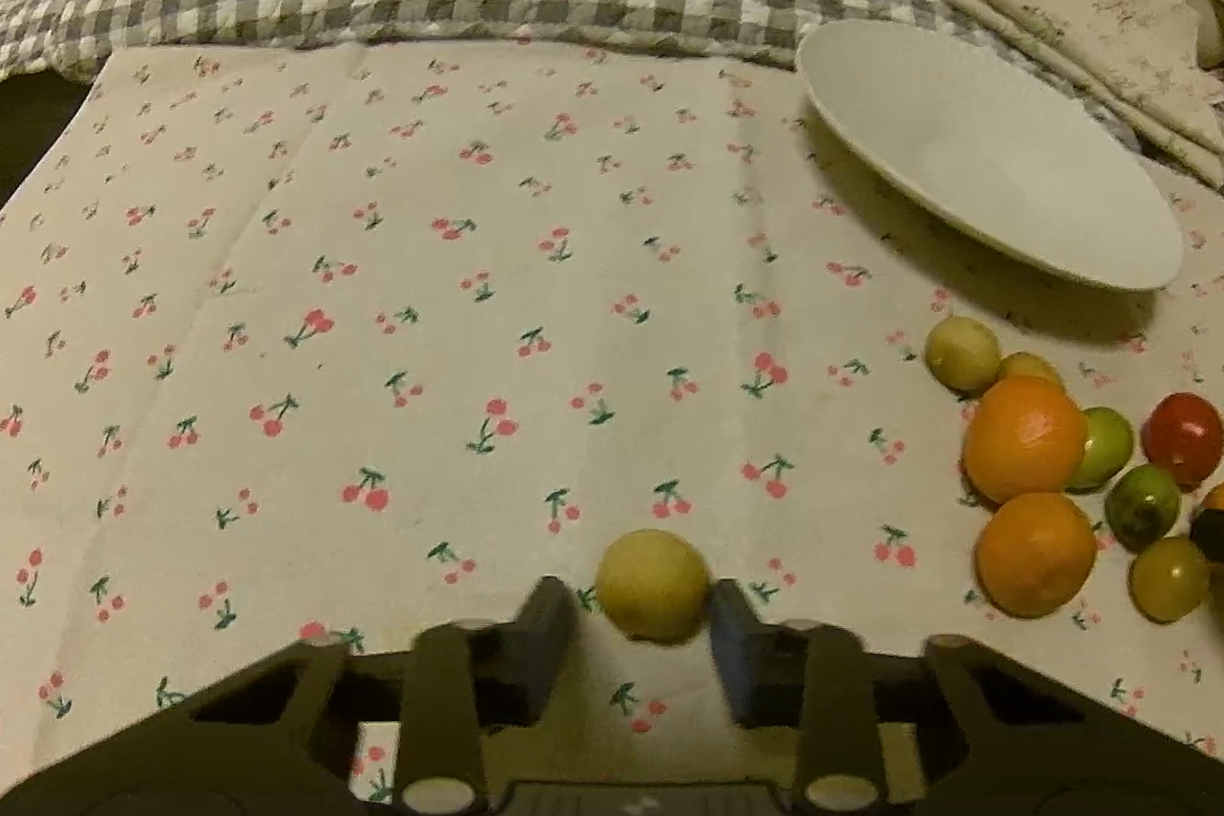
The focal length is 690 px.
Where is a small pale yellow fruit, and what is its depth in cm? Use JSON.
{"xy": [650, 572], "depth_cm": 15.4}
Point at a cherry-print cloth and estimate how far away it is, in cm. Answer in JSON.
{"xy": [338, 340], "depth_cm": 20.7}
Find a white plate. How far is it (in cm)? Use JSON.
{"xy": [958, 127], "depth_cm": 31.8}
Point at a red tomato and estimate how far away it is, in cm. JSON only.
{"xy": [1183, 435], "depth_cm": 20.3}
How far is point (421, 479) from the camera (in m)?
0.184
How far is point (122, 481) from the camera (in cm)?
16.7
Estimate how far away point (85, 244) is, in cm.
21.8
